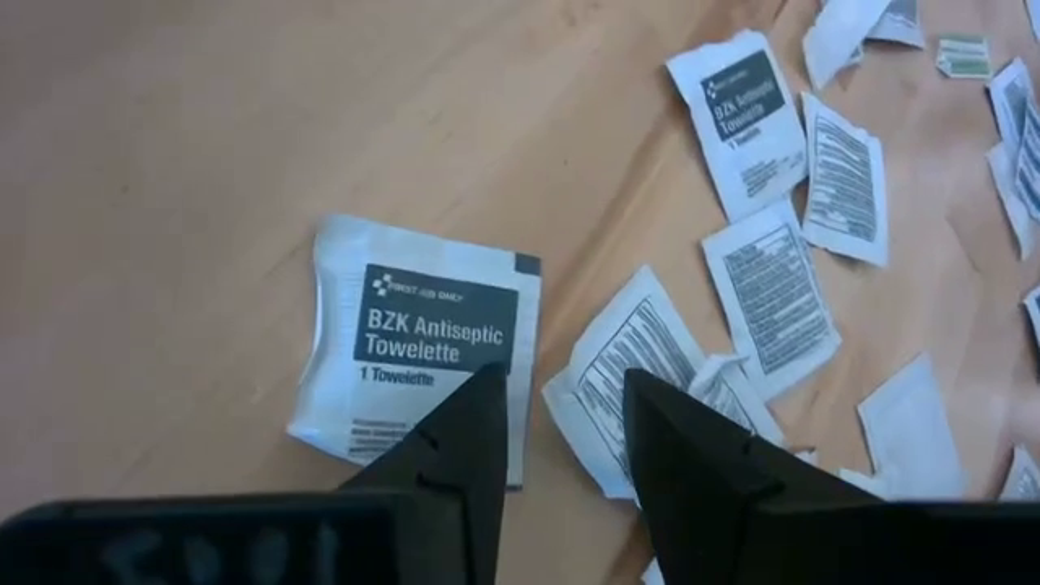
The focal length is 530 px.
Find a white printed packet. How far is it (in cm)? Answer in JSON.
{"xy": [428, 298], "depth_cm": 11.8}
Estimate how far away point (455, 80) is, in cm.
12.6
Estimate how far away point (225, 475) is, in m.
0.098
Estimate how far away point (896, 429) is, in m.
0.206
